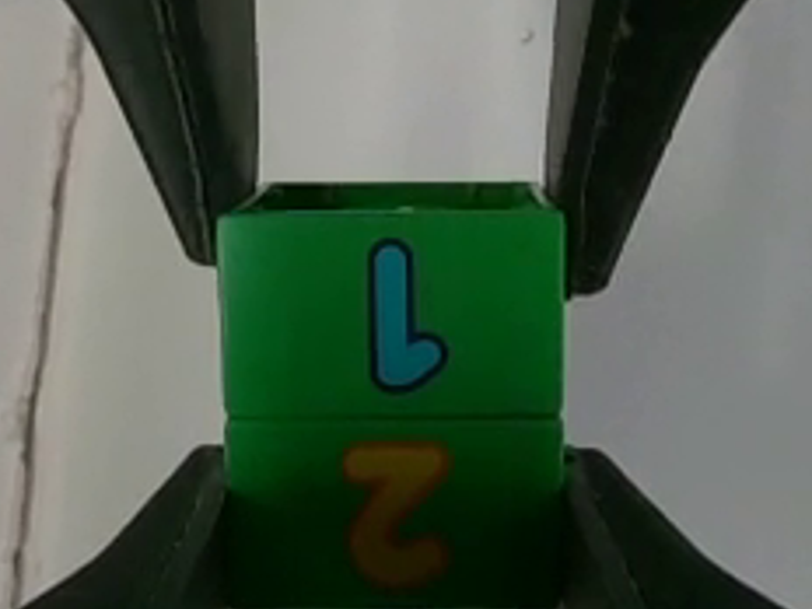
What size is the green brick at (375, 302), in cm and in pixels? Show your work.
Real size ≈ 3.2 cm
Endpoints: (222, 302), (561, 302)
Apparent size = 561 − 222 = 339 px
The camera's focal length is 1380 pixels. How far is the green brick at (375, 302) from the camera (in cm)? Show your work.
Depth = focal length × real size / apparent size = 1380 × 3.2 / 339 = 13.0 cm
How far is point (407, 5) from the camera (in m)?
0.350
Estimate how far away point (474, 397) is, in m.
0.129
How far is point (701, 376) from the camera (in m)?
0.306
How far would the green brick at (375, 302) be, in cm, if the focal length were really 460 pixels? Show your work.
Depth = focal length × real size / apparent size = 460 × 3.2 / 339 = 4.3 cm
